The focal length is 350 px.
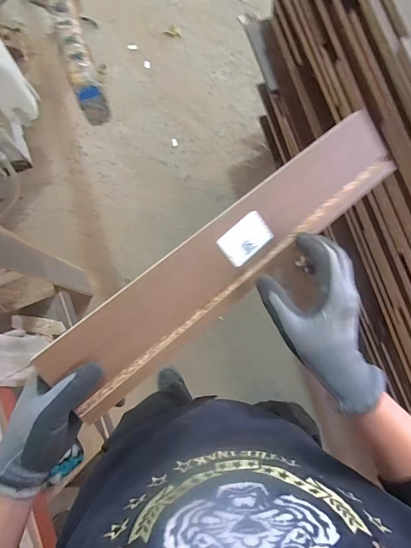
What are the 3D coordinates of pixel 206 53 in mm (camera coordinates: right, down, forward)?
(4, -1102, 1741)

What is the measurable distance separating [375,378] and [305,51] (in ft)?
2.786

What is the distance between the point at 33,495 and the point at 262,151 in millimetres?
1529

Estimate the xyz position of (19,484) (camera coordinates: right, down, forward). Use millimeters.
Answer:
(-182, 206, 340)

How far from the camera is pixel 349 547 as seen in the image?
0.739ft

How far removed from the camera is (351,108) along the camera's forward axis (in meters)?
0.755

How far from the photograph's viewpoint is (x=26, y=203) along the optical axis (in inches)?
61.85

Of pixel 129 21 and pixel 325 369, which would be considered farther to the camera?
pixel 129 21

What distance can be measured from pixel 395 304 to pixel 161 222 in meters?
0.998

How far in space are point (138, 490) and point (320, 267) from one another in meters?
0.278

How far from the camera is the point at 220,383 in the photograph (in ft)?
4.696

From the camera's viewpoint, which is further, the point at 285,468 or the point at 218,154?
the point at 218,154

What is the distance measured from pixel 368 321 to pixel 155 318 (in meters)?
0.799

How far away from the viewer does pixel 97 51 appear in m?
1.678

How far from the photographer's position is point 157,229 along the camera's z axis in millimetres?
1525

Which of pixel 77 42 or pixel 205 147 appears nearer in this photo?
pixel 77 42

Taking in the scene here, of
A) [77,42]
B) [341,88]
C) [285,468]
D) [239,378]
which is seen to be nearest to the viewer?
[285,468]

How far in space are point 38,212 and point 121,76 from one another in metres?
0.780

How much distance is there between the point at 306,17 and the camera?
82.4 cm

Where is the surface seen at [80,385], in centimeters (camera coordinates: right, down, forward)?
(-12.5, 11.2, 34.8)

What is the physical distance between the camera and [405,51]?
57.3cm

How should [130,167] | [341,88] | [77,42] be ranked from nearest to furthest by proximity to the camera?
[77,42] < [341,88] < [130,167]

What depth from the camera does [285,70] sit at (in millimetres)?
1060
